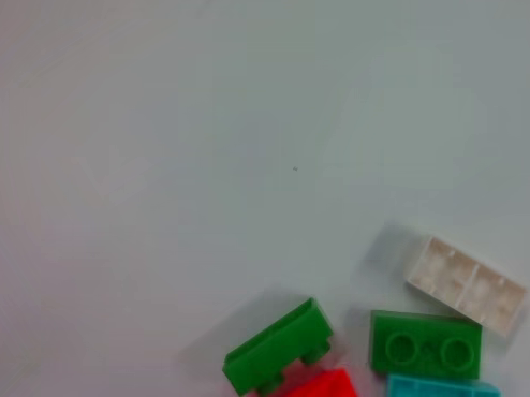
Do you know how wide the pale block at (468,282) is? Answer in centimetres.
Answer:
1.5 cm
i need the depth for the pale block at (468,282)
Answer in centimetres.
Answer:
18.8 cm
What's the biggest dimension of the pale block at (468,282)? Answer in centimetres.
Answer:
3.2 cm
